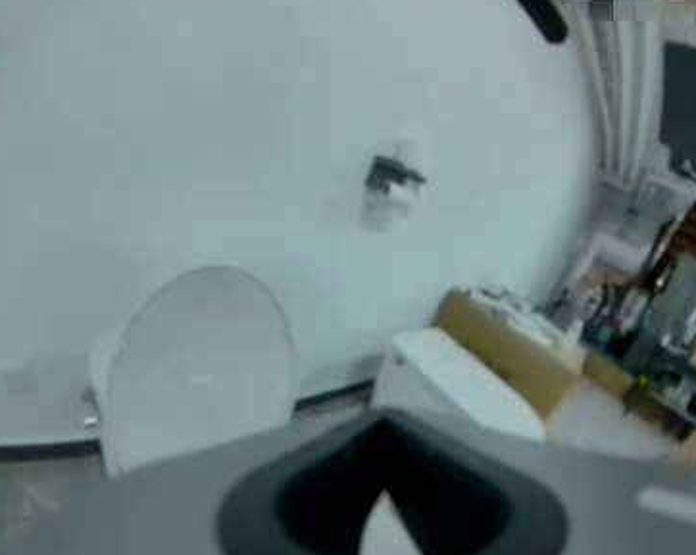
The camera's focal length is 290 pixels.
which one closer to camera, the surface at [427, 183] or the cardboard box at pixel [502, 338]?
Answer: the surface at [427, 183]
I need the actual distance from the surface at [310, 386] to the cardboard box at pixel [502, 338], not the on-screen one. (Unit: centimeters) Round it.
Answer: 95 centimeters
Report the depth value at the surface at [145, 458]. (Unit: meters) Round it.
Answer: 0.40 meters
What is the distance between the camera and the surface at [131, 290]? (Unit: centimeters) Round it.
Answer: 60 centimeters
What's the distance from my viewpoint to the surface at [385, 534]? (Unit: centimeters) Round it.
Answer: 83 centimeters
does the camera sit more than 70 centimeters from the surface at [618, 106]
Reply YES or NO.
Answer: YES
